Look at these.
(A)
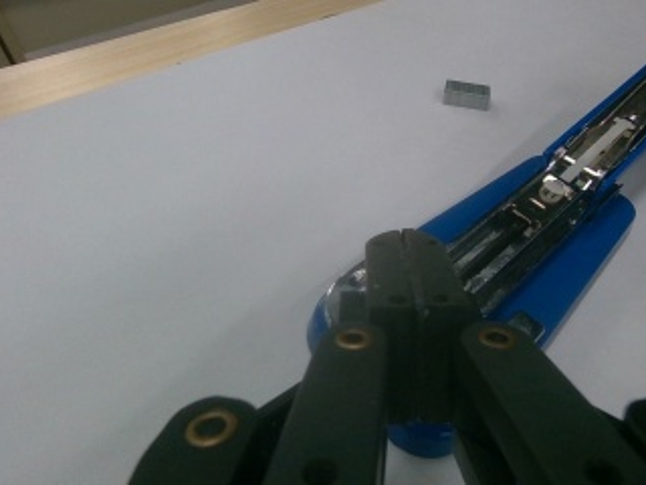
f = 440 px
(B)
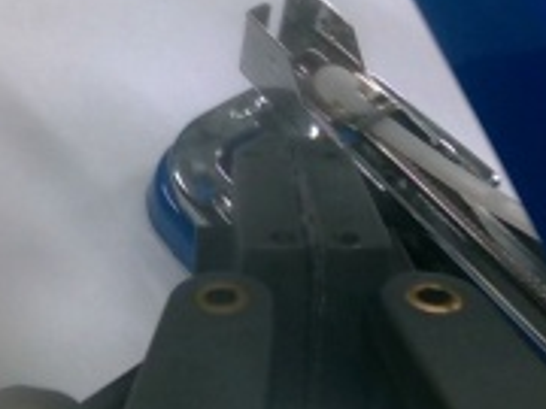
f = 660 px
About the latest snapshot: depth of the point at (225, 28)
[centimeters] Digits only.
17.0
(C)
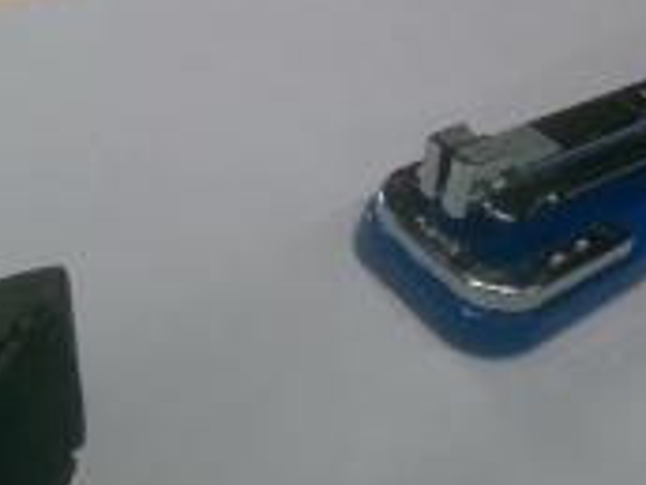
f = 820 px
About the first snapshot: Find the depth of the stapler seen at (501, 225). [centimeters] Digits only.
12.8
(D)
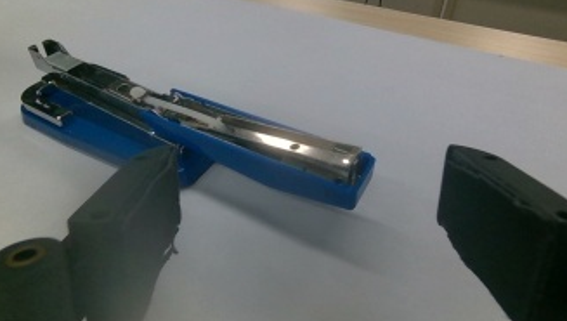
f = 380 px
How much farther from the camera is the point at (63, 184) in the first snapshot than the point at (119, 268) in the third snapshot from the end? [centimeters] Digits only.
5.6
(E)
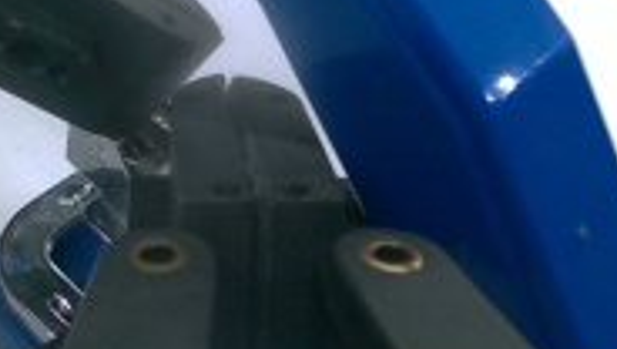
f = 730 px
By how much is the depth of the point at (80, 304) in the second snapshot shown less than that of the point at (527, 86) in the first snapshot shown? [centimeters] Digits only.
12.1
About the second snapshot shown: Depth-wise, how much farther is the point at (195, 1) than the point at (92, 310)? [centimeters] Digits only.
5.4
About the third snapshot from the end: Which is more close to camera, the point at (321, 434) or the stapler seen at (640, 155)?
point at (321, 434)
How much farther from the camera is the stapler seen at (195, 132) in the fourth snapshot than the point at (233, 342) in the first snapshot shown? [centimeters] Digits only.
3.7
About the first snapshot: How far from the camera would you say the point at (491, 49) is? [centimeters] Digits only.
27.3
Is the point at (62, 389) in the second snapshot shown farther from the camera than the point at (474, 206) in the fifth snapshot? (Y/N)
Y
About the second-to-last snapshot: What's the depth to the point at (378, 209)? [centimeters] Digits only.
18.0
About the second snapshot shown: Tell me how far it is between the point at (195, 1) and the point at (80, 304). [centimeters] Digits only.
9.2
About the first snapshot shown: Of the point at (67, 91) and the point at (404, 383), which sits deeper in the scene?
point at (67, 91)
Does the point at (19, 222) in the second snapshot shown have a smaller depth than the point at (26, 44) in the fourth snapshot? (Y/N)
Y
